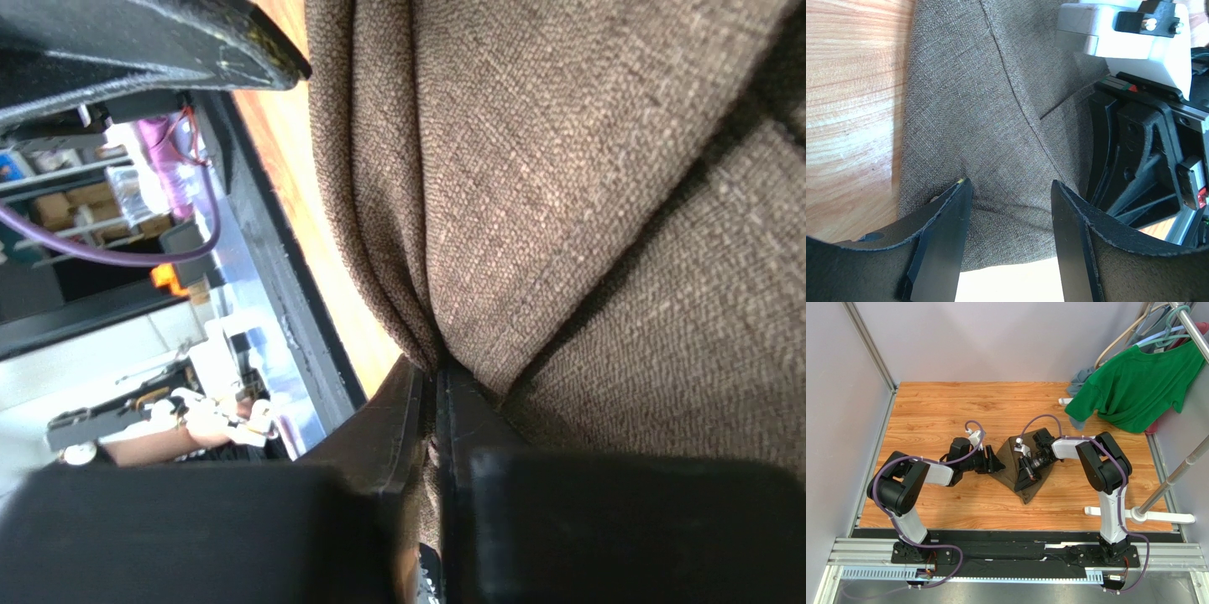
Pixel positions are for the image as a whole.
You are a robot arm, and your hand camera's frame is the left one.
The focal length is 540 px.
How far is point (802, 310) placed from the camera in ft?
0.197

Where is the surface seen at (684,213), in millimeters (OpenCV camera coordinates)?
(37, -12, 68)

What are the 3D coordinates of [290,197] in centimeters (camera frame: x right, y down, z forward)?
(-5.8, -5.5, 28.6)

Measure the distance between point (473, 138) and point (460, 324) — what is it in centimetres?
4.0

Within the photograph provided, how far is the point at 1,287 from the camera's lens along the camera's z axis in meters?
4.535

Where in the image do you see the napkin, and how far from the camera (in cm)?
(656, 252), 7.4 cm

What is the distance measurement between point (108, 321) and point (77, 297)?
2.344ft

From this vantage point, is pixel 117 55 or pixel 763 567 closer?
pixel 763 567

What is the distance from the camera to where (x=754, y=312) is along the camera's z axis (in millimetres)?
65

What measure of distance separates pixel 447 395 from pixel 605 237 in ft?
0.158

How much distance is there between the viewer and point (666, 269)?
74 mm

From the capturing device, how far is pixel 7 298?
4.530 metres

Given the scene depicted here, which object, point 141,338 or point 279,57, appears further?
point 141,338

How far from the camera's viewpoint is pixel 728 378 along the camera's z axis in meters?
0.071

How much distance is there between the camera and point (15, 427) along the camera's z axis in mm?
3747

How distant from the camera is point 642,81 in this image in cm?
6.2

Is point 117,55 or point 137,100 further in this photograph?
point 137,100

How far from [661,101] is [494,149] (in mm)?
32
